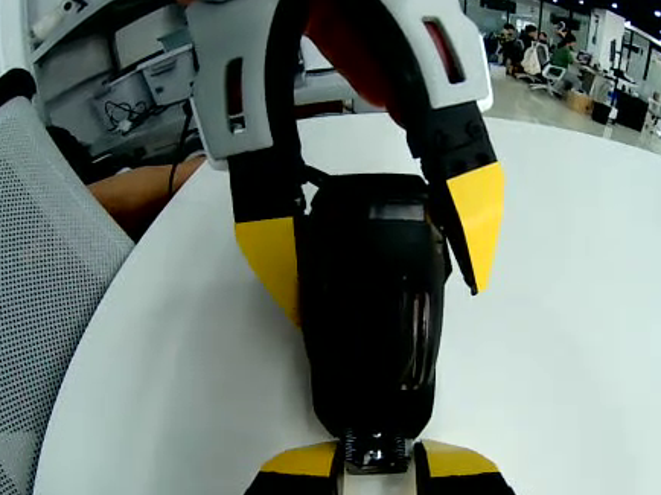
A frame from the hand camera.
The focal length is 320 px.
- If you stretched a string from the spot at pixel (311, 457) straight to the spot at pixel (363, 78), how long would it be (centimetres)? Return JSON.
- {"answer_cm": 13.1}
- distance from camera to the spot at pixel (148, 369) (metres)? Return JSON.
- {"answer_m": 0.156}
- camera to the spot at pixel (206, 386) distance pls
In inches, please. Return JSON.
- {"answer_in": 5.7}
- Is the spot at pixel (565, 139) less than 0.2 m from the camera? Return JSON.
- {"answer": false}
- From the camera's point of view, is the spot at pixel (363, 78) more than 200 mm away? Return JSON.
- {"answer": false}
